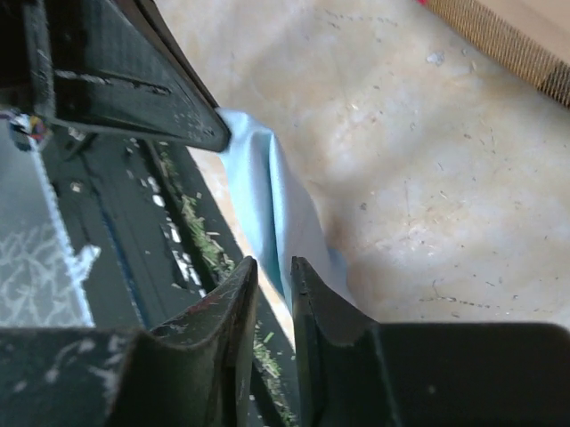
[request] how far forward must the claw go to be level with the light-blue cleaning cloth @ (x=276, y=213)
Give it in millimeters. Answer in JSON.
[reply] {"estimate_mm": 23}
